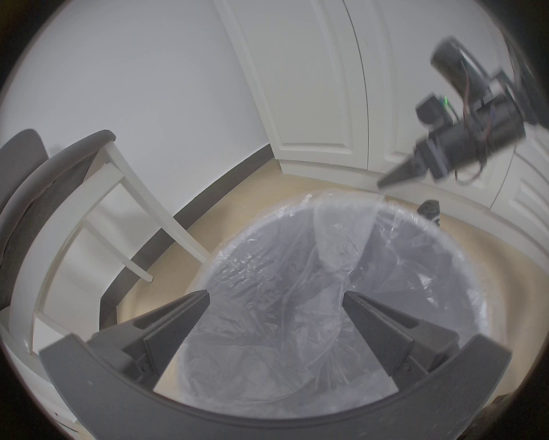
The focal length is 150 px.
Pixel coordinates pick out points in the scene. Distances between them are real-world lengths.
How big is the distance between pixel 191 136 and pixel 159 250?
524mm

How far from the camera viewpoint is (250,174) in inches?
32.23

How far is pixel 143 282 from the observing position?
0.488 metres

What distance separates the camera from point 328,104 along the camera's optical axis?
1.090 ft

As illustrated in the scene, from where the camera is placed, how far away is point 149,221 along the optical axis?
1.675ft

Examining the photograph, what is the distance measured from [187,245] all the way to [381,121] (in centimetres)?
56.8

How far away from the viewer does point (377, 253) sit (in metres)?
0.132

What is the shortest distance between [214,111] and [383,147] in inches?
26.92

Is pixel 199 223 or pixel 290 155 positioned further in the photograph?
pixel 199 223

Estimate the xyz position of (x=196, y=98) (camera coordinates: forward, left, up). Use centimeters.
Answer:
(47.3, 33.1, 52.3)

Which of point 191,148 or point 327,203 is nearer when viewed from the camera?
point 327,203

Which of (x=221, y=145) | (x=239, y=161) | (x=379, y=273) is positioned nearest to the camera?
(x=379, y=273)

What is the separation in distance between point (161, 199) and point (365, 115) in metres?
0.769

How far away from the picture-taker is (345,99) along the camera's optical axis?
11.49 inches

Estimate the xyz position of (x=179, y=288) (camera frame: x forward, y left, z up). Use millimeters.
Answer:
(420, 321, -230)

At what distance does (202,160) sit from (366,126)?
64.3cm

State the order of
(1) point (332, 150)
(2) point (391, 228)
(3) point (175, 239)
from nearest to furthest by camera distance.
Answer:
1. (2) point (391, 228)
2. (3) point (175, 239)
3. (1) point (332, 150)

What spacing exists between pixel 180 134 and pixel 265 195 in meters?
0.448

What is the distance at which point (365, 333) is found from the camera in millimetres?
61

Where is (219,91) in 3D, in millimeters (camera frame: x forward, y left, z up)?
(522, 253, 597)

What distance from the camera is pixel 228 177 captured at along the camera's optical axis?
0.727 meters

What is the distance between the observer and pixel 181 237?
302 mm

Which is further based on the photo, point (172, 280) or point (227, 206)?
point (227, 206)
